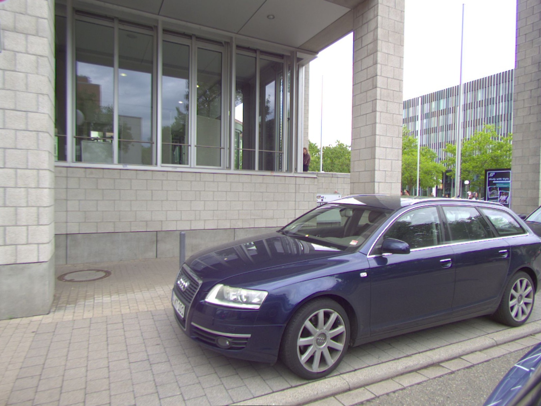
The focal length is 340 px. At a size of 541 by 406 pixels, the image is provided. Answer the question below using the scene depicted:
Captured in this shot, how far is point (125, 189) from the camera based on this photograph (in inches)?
253

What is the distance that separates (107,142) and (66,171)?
1.58m

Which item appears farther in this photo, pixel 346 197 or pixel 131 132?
pixel 131 132

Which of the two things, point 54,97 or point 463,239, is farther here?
point 54,97

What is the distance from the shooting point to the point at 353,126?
6425 millimetres

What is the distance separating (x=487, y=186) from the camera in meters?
14.9

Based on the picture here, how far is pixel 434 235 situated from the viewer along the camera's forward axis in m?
3.73

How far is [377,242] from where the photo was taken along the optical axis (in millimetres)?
4542

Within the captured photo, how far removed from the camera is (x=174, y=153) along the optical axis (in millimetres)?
7434

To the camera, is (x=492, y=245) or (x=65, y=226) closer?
(x=492, y=245)

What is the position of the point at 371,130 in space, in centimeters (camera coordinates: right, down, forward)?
(179, -125, 603)

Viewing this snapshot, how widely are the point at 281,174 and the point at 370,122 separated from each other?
2585mm

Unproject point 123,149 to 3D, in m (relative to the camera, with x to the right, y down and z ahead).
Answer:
(-3.52, -1.25, 7.90)

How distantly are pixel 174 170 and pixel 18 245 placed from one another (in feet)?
11.7

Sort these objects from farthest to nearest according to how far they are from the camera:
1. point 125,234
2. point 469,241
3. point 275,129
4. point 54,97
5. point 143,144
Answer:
point 275,129
point 143,144
point 125,234
point 54,97
point 469,241

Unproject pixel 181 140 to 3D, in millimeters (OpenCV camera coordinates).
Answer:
(-2062, -1393, 7624)

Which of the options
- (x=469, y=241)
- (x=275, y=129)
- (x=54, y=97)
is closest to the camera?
(x=469, y=241)

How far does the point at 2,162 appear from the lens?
3437 millimetres

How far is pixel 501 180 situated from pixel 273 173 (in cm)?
1165

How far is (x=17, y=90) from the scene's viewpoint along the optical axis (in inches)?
137

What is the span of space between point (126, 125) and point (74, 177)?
238cm

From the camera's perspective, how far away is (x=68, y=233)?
5.98 meters

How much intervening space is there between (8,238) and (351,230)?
421cm
